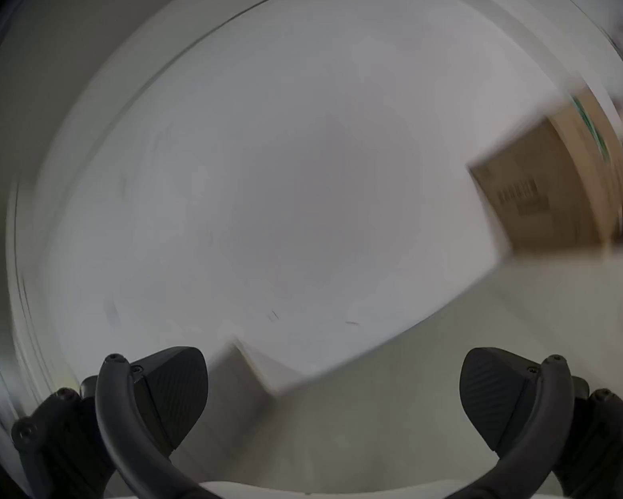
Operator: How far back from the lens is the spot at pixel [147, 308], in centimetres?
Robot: Its depth is about 125.9cm.
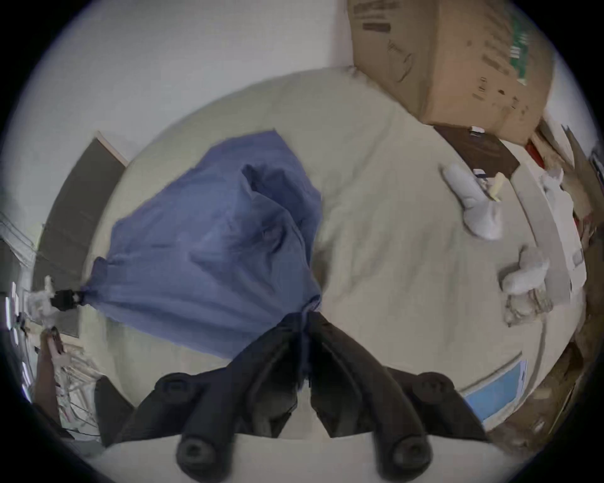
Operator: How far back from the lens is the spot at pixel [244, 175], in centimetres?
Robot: Its depth is about 26.1cm.
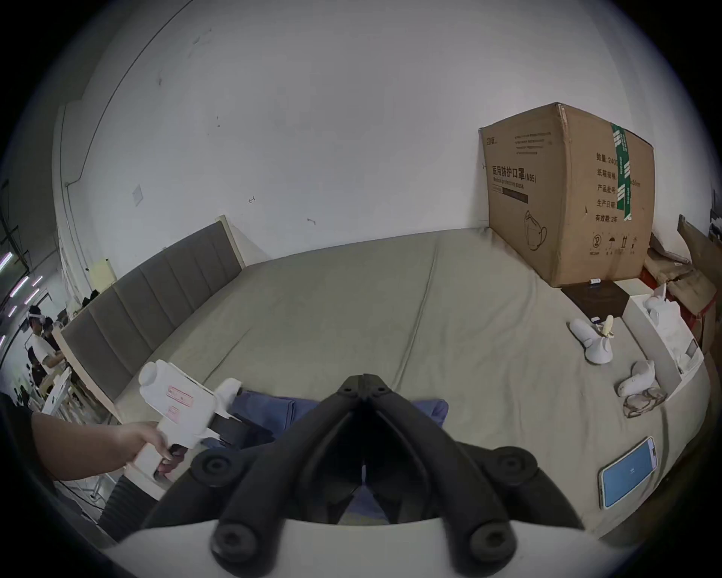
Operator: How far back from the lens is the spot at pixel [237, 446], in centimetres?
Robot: Its depth is about 19.5cm.
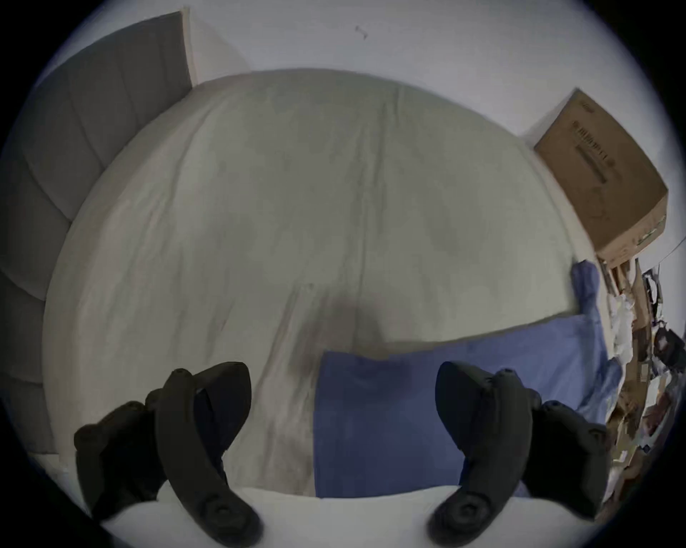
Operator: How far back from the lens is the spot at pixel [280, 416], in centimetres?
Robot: Its depth is about 10.5cm.
